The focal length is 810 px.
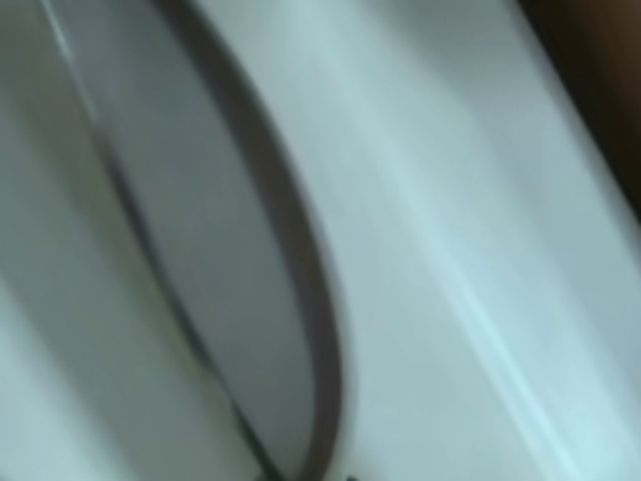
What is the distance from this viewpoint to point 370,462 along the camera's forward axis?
8.57 inches

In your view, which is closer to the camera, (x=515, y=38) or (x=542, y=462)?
(x=515, y=38)

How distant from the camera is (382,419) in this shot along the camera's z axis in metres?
0.22

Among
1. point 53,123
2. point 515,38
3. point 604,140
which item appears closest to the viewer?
point 515,38

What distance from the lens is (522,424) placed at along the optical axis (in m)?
0.22

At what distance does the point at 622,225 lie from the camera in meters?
0.17

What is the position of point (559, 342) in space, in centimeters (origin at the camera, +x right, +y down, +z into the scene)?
(6.2, 2.7, 21.3)

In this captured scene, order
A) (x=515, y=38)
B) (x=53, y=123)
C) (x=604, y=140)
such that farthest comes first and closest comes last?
(x=604, y=140), (x=53, y=123), (x=515, y=38)

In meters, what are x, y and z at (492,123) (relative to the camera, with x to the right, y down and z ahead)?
(0.035, -0.024, 0.166)

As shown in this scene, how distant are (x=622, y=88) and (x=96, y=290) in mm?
148

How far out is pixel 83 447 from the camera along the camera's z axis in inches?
8.28

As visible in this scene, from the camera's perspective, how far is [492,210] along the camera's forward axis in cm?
16.9

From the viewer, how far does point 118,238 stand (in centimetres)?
20.2

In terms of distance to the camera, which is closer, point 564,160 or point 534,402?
point 564,160

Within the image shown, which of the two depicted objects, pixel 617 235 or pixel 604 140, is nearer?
pixel 617 235

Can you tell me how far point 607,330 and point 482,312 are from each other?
0.149 ft

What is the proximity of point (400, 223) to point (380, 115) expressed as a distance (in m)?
0.03

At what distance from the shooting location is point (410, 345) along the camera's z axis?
21.5cm

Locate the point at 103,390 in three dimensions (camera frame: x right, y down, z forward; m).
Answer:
(-0.055, 0.038, 0.207)

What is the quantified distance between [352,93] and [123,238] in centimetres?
6.8

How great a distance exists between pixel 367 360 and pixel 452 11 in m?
0.10

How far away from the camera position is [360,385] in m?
0.21

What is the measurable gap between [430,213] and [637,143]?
6.1cm
